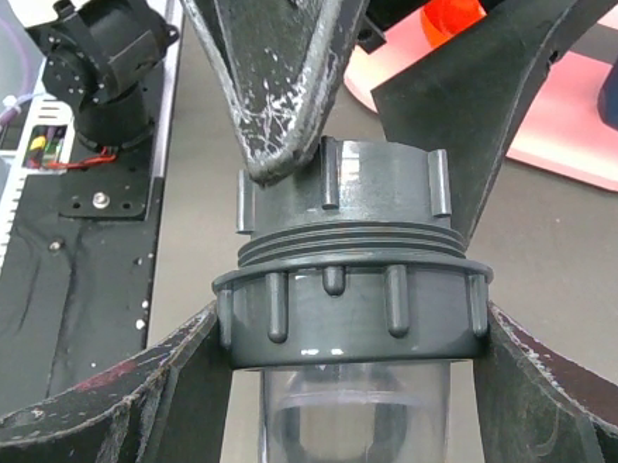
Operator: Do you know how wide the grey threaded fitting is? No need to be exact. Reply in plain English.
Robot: Around 5 cm, I'd say.
